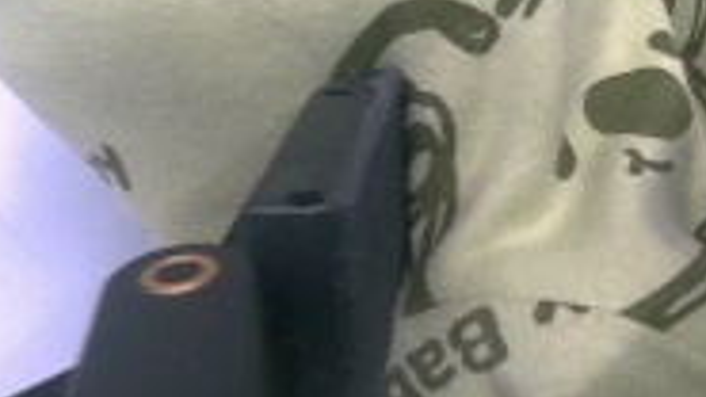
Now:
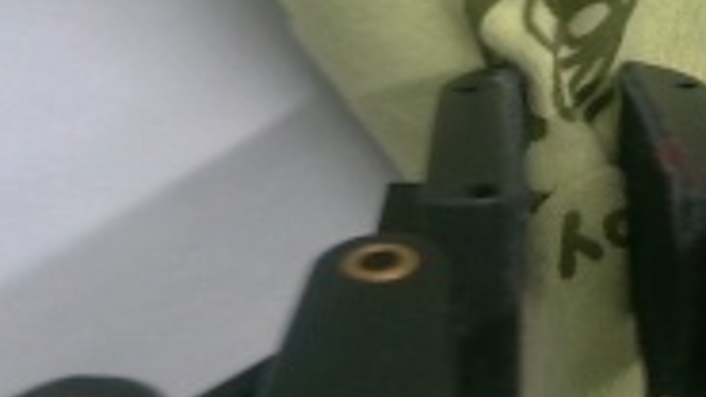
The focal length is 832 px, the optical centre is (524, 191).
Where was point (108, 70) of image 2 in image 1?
[32, 320]
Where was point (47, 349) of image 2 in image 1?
out of view
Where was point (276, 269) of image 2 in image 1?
out of view
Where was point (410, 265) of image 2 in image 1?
on the gripper
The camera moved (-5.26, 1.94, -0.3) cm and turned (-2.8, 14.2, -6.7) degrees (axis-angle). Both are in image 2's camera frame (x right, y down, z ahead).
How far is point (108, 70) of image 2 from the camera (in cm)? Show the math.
Match in image 1: (32, 320)
Lens distortion: small
Without the rotation = (32, 320) rotated by (2.8, -14.2, 6.7) degrees = (-311, 218)
Parallax in x = -311 - 108 = -419 px
Pixels from centre = -311 - 524 = -835 px
Depth = (focal length * move right - pixels from centre * move ahead) / parallax = (832 * (-5.26) - (-835) * (-0.3)) / (-419) = (-4376.32 - 250.5) / (-419) = -4626.82 / (-419) = 11.0 cm
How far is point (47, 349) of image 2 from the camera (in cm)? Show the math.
Match in image 1: out of view, so can't triangulate
Estimated depth: about 9.9 cm
